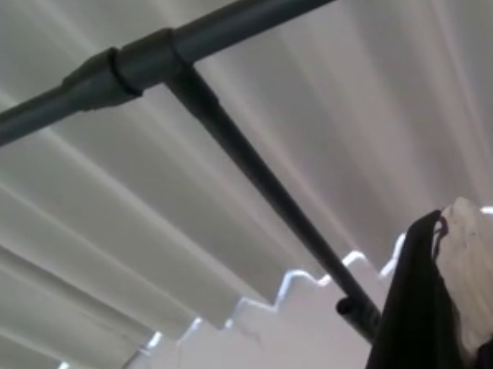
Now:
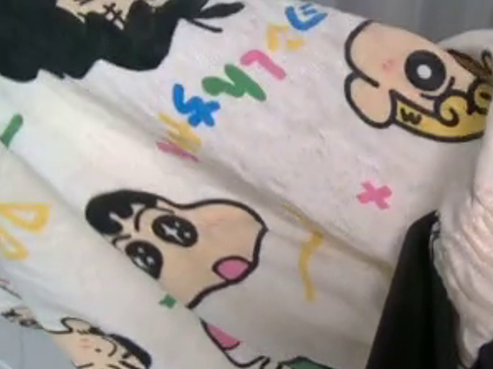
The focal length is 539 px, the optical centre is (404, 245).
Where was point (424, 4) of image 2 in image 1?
out of view
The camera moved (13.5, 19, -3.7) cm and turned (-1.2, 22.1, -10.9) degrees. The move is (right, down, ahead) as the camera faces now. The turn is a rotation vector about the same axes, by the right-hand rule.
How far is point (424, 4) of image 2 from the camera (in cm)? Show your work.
Same point in image 1: out of view, so can't triangulate
Estimated depth ≈ 128.9 cm
